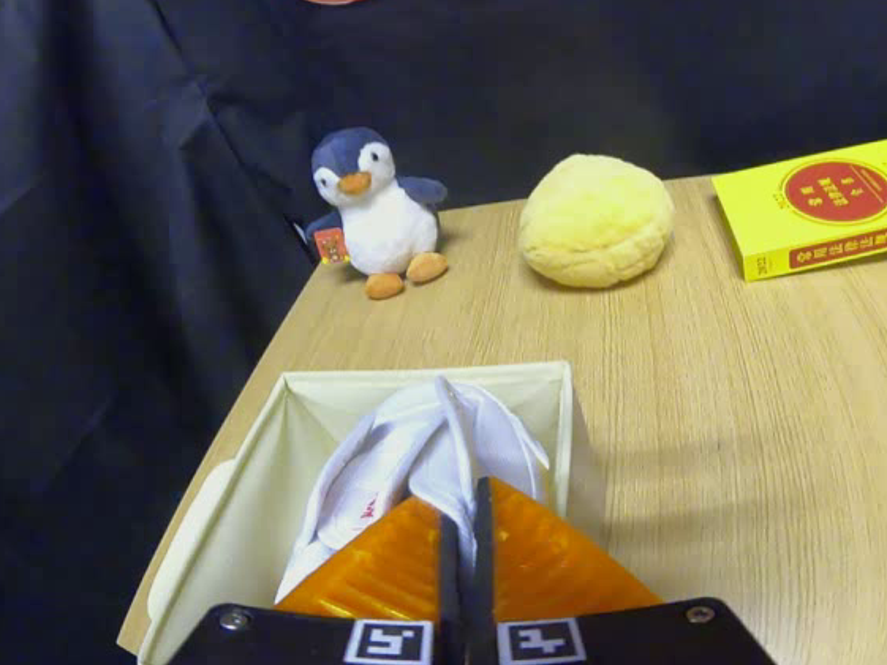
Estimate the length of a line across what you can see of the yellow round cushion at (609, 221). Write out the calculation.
Real size ≈ 15.3 cm
Edges: (520, 221), (671, 221)
Size in pixels = 671 - 520 = 151 px
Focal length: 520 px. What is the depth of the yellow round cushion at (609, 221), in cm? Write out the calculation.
Depth = focal length * real size / size in pixels = 520 * 15.3 / 151 = 52.7 cm
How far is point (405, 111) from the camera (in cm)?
80.5
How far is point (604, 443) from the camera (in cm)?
39.0
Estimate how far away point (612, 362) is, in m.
0.45
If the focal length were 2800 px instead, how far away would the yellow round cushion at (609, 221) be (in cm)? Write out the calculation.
Depth = focal length * real size / size in pixels = 2800 * 15.3 / 151 = 283.7 cm
